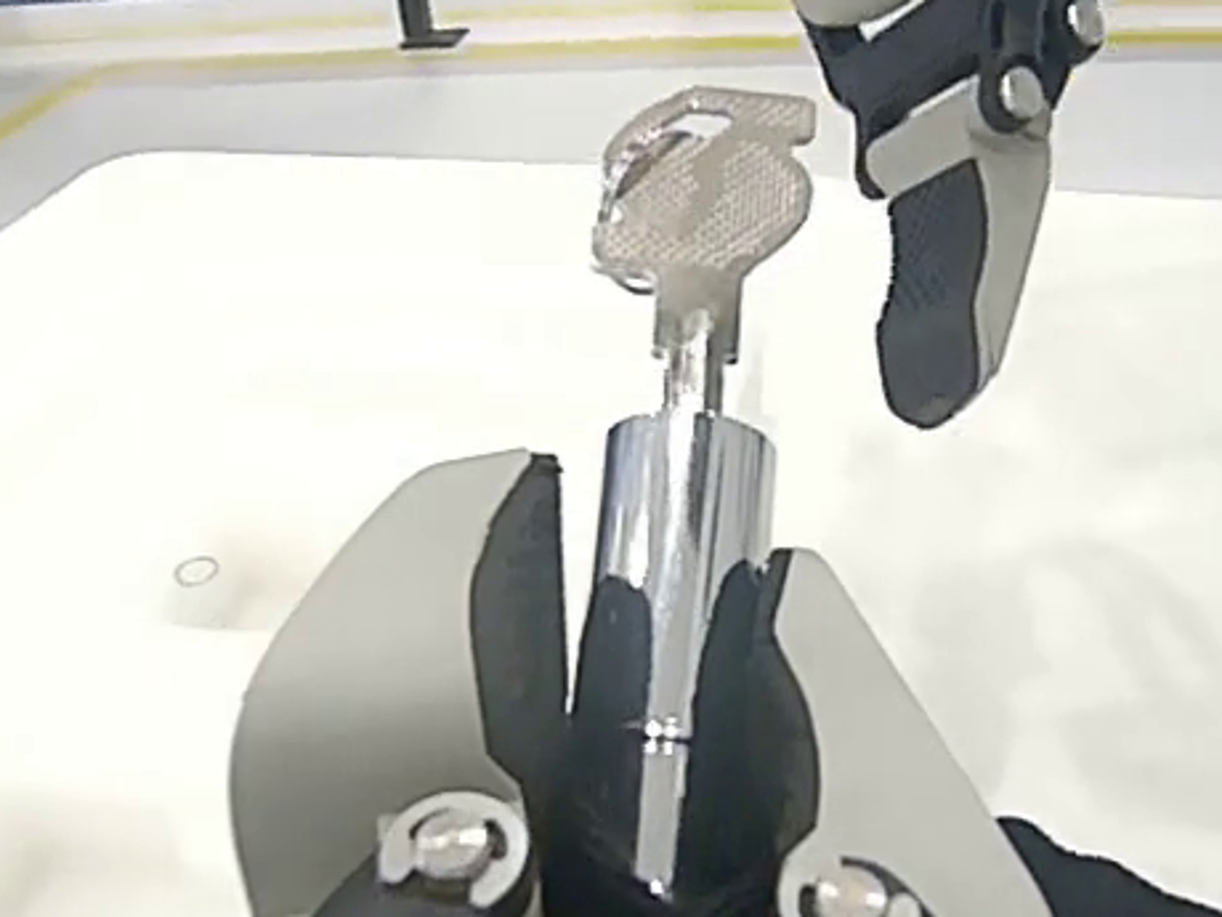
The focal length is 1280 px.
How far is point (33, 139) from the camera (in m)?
2.71
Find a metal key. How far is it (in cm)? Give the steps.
Pixel: (705, 187)
Edge pixels: (596, 230), (770, 254)
Apparent span = sqrt((770 - 596)**2 + (254 - 230)**2) = 176 px
Real span ~ 1.9 cm
Distance from the camera = focal length * real span / apparent span = 1280 * 1.9 / 176 = 13.8 cm
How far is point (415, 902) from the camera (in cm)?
8.6
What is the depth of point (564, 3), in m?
3.08
